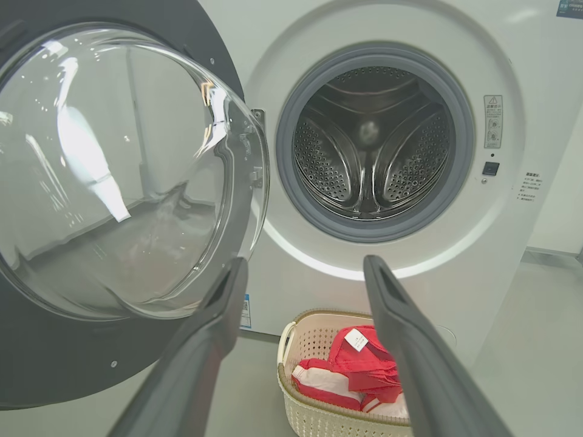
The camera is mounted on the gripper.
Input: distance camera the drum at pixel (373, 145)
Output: 30.8 in
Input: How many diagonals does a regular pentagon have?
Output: Five diagonals
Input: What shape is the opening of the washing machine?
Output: The opening is round.
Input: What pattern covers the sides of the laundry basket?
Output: Rows of small holes
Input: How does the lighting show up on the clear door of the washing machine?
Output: Bright white reflections show up on the clear door.
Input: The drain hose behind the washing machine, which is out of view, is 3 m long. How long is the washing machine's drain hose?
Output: 3 m
